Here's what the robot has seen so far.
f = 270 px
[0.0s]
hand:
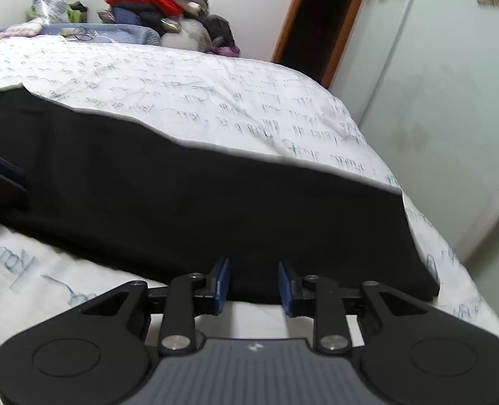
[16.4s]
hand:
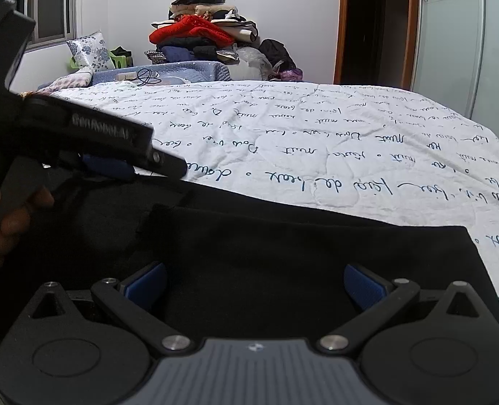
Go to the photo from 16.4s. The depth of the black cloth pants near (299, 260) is 5.8 inches.
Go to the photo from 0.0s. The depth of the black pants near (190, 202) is 7.5 inches.
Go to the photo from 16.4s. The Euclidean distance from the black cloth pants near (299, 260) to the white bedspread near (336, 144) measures 7.8 inches.
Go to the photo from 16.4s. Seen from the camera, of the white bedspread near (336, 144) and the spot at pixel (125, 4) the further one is the spot at pixel (125, 4).
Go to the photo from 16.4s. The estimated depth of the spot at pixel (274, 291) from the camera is 5.4 inches.
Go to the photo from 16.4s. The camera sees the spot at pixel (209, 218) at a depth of 6.5 inches.
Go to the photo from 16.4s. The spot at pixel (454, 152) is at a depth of 10.9 inches.
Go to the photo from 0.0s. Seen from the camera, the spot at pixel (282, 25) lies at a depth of 89.9 inches.
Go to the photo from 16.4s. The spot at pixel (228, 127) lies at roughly 13.9 inches from the camera.
